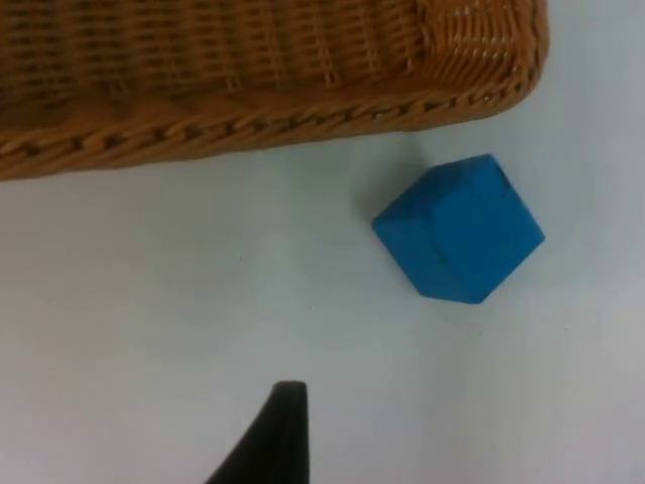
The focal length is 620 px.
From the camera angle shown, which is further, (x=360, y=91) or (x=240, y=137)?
(x=360, y=91)

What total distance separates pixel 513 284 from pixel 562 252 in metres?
0.038

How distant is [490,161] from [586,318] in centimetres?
13.4

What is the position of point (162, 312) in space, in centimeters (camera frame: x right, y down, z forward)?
(-7.1, 2.5, 27.0)

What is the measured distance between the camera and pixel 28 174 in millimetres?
199

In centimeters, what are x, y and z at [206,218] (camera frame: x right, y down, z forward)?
(-5.4, -1.6, 27.8)

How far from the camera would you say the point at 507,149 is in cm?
34.0

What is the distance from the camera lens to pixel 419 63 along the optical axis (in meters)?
0.306

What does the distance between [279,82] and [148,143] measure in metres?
0.091

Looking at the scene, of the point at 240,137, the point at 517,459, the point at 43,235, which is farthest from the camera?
the point at 517,459

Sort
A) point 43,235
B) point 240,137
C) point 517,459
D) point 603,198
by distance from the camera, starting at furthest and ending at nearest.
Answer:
point 603,198, point 517,459, point 43,235, point 240,137

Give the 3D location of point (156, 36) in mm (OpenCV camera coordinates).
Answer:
(-72, -91, 262)

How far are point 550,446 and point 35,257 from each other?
28.0 cm

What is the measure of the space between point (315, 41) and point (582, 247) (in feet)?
0.627

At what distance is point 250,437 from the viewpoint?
0.309 feet

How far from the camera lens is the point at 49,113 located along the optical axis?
0.234 metres

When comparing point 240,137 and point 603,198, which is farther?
point 603,198

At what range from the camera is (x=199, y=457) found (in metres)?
0.275

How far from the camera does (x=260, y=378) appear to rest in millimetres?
285

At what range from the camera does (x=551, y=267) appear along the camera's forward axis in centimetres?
34.9

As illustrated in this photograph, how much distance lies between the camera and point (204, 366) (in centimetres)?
27.6

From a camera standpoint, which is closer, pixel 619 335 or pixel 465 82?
pixel 465 82

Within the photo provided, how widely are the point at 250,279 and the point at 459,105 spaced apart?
0.391ft
